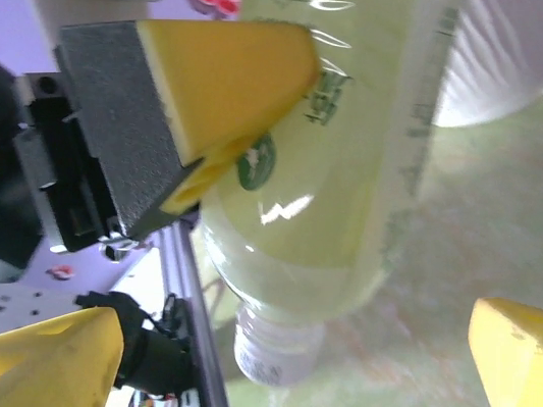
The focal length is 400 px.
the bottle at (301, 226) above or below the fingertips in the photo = Above.
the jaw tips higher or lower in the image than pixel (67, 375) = Higher.
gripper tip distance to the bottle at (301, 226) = 0.02m.
